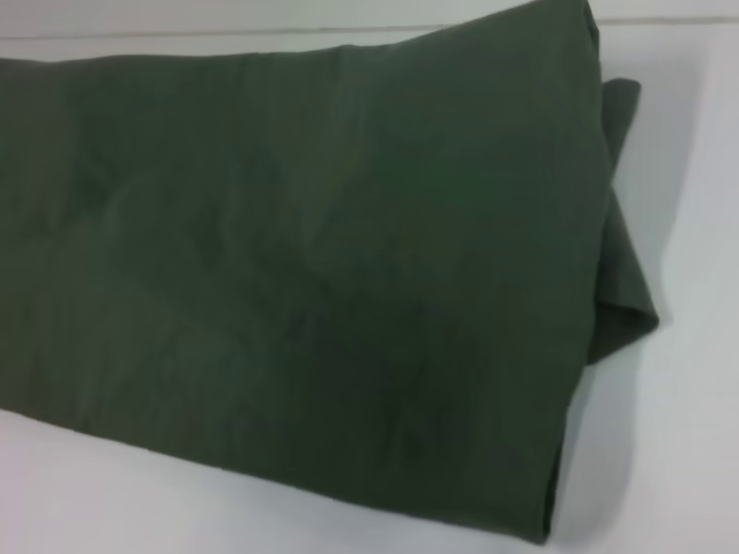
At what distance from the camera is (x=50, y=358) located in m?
0.37

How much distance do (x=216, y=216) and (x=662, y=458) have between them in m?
0.26

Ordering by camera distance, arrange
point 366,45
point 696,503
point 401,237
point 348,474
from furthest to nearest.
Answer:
point 366,45
point 401,237
point 348,474
point 696,503

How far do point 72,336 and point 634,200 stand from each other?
0.29 m

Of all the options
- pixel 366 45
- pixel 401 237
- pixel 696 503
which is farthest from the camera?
pixel 366 45

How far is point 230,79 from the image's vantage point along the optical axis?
458 mm

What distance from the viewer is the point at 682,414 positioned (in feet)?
0.81

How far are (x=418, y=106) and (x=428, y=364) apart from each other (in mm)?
146

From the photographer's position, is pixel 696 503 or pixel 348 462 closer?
pixel 696 503

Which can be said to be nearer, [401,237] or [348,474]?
[348,474]

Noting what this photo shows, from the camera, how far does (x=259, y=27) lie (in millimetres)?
482

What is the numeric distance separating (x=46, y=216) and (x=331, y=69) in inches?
7.89

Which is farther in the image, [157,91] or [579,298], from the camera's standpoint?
[157,91]

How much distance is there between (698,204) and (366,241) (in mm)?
145

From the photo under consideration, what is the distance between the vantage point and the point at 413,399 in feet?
0.92

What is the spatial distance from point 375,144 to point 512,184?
8.5 cm

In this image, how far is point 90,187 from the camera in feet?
1.46

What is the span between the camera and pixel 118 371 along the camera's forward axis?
34.6cm

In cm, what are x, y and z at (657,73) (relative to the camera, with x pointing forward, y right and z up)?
(33.7, 13.4, 9.8)

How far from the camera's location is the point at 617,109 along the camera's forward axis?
1.090 ft

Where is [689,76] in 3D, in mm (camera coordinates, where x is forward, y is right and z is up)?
(329, 146, 94)

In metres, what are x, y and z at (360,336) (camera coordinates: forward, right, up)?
(0.307, -0.007, -0.025)

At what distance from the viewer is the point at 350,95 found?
0.40 meters
